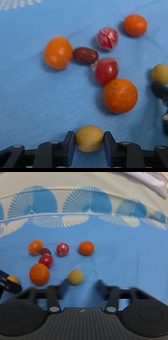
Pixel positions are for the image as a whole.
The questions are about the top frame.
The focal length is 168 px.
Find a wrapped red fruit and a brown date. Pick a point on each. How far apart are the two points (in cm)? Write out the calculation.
Wrapped red fruit: at (107, 38), depth ≈ 20.5 cm
Brown date: at (85, 55), depth ≈ 19.8 cm
Gap across the image ≈ 3.8 cm
Depth gap = 20.5 - 19.8 = 0.7 cm
Total distance = sqrt(gap across the image^2 + depth gap^2) = sqrt(3.8^2 + 0.7^2) = 3.9 cm
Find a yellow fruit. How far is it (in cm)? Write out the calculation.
Position in the image: (89, 138)
Edge pixels: (89, 125), (89, 152)
Apparent span = 152 - 125 = 27 px
Physical span ≈ 2.4 cm
Depth = focal length * physical span / apparent span = 168 * 2.4 / 27 = 14.9 cm
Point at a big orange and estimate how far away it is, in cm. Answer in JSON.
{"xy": [120, 95], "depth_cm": 16.7}
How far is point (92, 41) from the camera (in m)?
0.22
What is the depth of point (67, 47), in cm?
19.2
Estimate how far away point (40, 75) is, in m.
0.20
